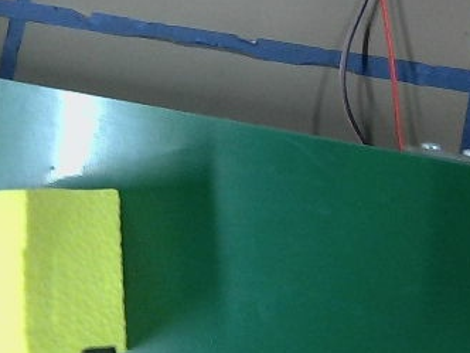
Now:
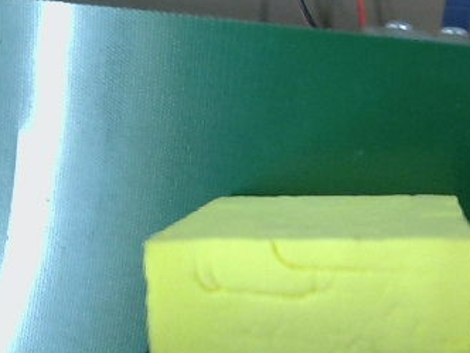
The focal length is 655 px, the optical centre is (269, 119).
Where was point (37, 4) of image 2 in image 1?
[150, 112]
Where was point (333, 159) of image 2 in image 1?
[376, 248]
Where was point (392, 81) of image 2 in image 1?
[424, 191]
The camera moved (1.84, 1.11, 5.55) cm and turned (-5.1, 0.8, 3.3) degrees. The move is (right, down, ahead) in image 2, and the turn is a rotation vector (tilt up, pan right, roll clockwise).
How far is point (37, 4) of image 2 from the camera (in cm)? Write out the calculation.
In image 1: (150, 112)
Lens distortion: small
Without the rotation = (150, 112) rotated by (5.1, -0.8, -3.3) degrees = (138, 61)
Disparity in x = 138 - 37 = 101 px
Pixels from centre = 138 - 269 = -131 px
Depth = (focal length × move right - pixels from centre × move ahead) / disparity = (655 × 1.84 - (-131) × 5.55) / 101 = (1205.2 - (-727.05)) / 101 = 1932.25 / 101 = 19.1 cm
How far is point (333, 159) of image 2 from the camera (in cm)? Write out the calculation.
In image 1: (376, 248)
Lens distortion: small
Without the rotation = (376, 248) rotated by (5.1, -0.8, -3.3) degrees = (371, 182)
Disparity in x = 371 - 333 = 38 px
Pixels from centre = 371 - 269 = 102 px
Depth = (focal length × move right - pixels from centre × move ahead) / disparity = (655 × 1.84 - 102 × 5.55) / 38 = (1205.2 - 566.1) / 38 = 639.1 / 38 = 16.8 cm
